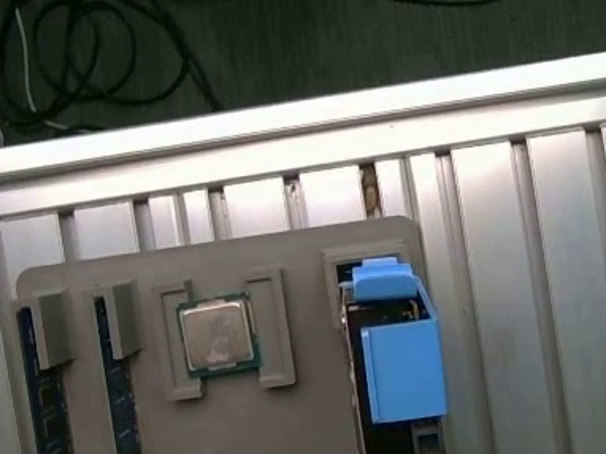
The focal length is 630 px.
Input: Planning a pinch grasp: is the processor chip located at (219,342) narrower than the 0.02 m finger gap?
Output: no
